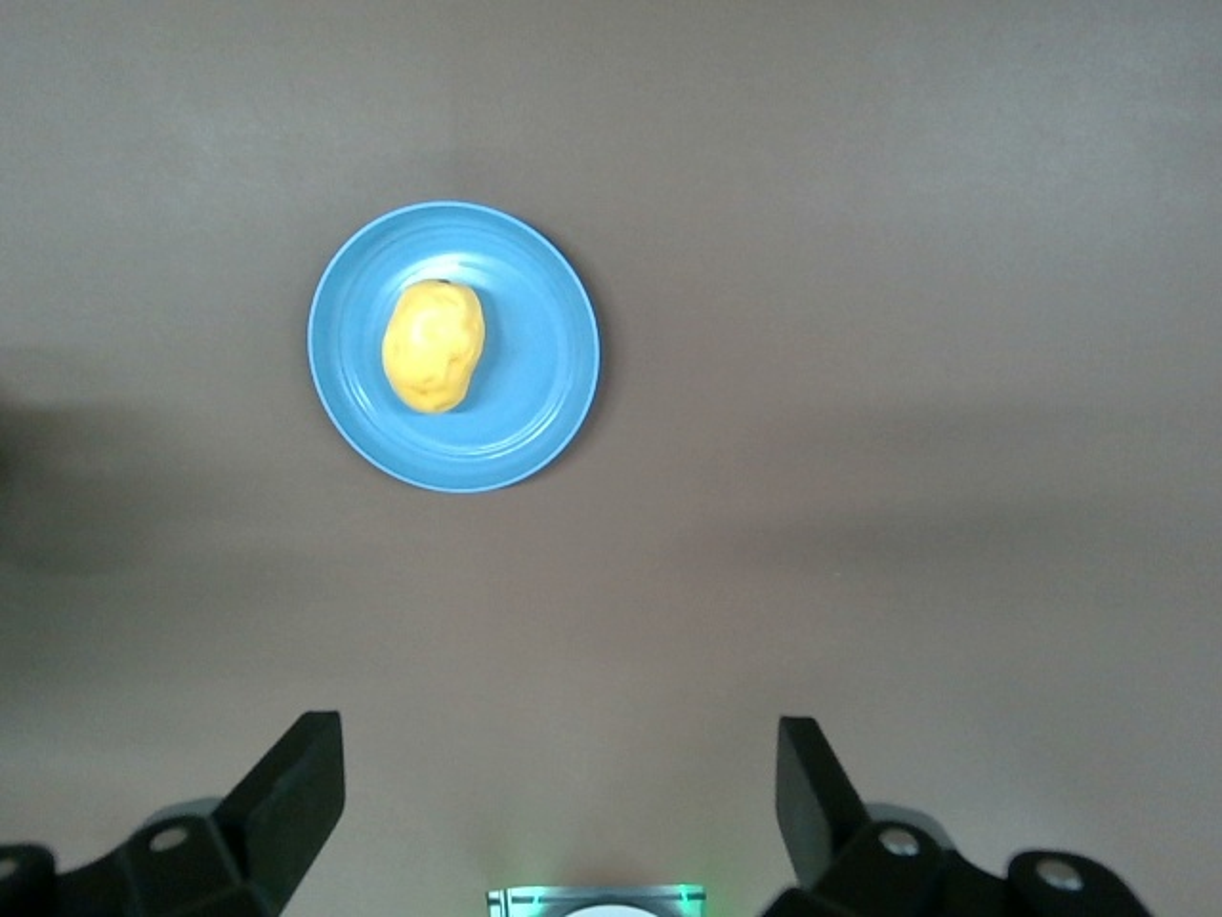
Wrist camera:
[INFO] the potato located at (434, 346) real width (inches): 2.5
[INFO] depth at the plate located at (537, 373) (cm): 53.1
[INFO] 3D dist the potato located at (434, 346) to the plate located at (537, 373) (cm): 8.2
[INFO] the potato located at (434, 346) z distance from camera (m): 0.478
